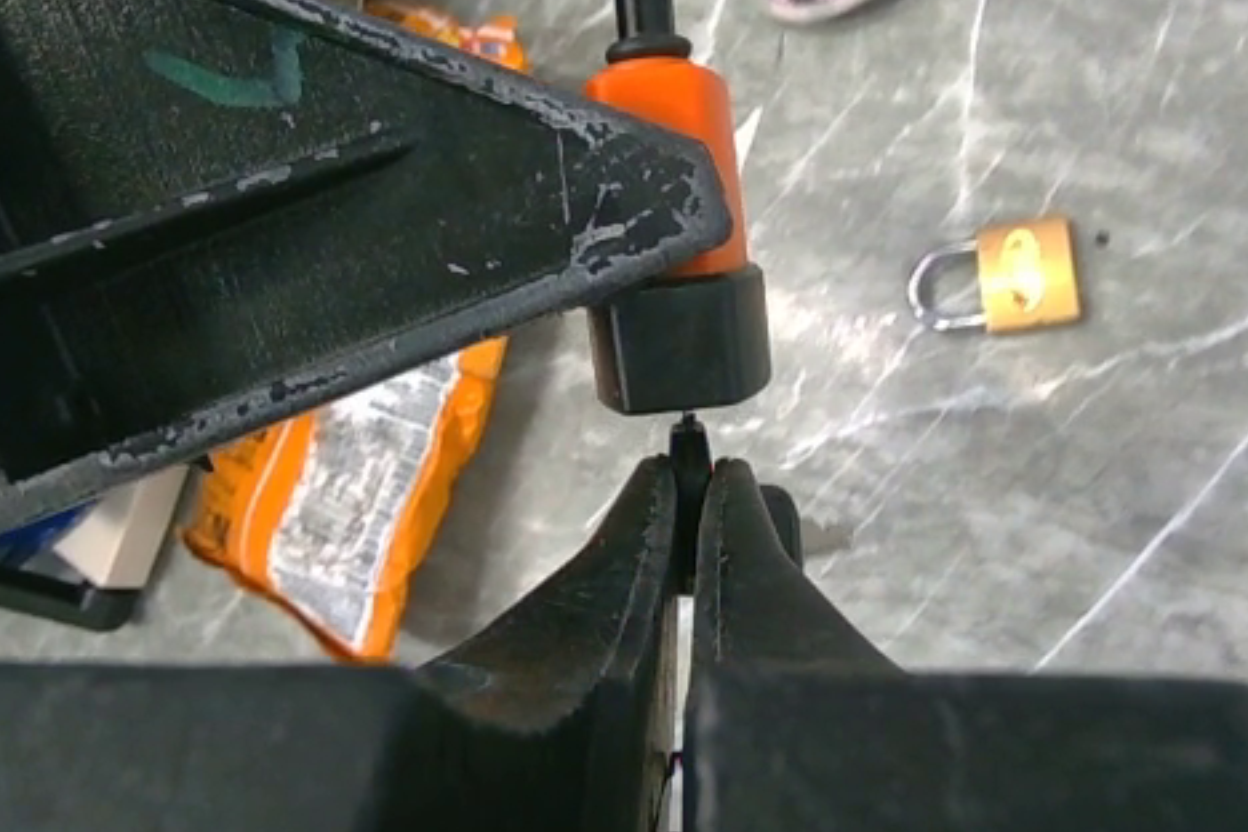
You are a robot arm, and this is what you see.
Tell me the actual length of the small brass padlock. 0.06 m
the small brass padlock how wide 0.03 m
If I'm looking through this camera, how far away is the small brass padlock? 0.35 m
